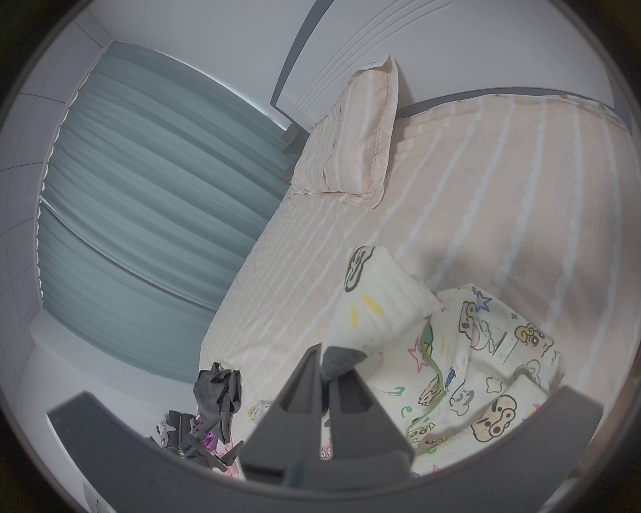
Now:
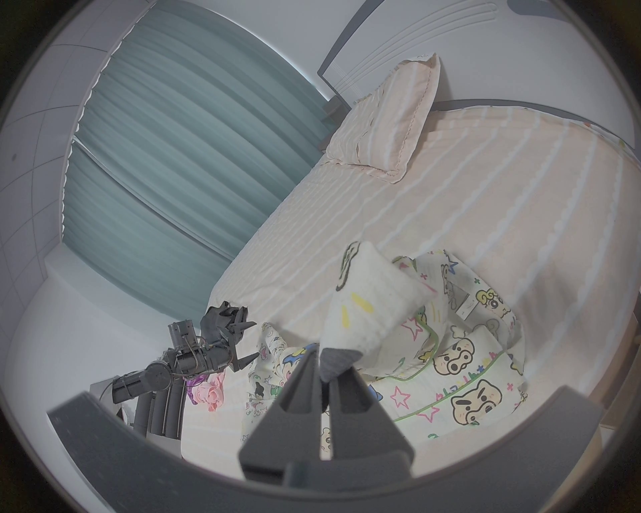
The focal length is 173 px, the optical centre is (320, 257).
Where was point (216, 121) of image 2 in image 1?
[176, 169]
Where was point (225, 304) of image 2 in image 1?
[216, 365]
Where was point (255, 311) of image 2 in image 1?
[249, 375]
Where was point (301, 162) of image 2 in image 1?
[270, 198]
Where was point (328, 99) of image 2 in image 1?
[285, 129]
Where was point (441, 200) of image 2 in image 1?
[436, 219]
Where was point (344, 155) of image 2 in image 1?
[310, 184]
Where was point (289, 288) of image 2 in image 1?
[280, 348]
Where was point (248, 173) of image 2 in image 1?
[217, 217]
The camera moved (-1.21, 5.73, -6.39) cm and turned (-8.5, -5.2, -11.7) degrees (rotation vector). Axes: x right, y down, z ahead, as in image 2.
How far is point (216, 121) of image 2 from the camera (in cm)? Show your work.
Same point in image 1: (176, 169)
Lens distortion: too large to triangulate
Estimated depth ≈ 104.2 cm
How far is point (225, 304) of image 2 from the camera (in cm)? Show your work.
Same point in image 1: (216, 365)
Lens distortion: too large to triangulate
Estimated depth ≈ 82.1 cm
